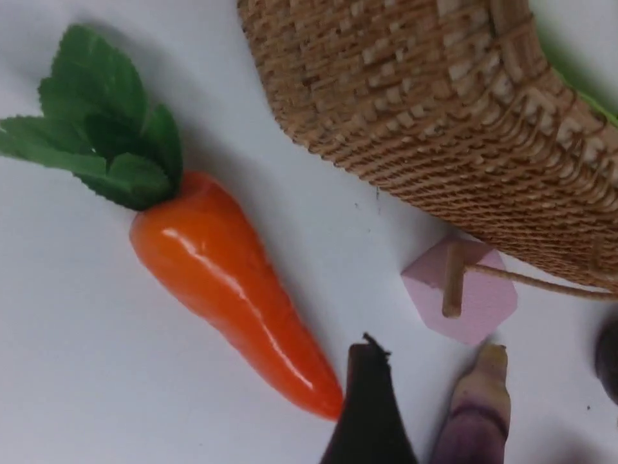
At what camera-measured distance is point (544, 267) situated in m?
0.309

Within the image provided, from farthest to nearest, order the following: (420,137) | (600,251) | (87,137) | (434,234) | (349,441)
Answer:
(434,234) > (600,251) > (87,137) > (420,137) > (349,441)

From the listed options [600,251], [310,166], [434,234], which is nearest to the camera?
[600,251]

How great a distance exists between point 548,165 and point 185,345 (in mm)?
157

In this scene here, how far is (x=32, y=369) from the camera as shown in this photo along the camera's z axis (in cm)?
21.4

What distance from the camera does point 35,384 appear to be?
0.707ft

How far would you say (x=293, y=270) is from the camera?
0.266 m

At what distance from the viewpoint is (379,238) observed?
288 millimetres

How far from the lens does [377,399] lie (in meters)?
0.092

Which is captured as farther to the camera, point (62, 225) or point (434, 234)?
point (434, 234)

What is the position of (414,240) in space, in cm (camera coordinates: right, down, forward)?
(5.4, 0.4, 29.9)

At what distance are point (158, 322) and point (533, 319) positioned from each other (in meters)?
0.234

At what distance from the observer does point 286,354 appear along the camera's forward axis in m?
0.241

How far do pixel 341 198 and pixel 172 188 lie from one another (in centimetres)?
8.9

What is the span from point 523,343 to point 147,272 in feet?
0.777

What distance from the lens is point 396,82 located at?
17.6 centimetres

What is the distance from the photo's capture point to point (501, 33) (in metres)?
0.147

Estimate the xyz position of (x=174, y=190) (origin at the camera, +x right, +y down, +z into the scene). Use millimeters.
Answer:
(-50, -16, 216)

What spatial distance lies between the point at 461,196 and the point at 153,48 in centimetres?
13.2

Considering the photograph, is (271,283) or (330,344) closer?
(271,283)

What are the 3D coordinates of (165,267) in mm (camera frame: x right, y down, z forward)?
(-53, 13, 212)

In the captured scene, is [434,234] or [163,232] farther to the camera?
[434,234]

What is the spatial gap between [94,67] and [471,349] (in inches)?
9.63
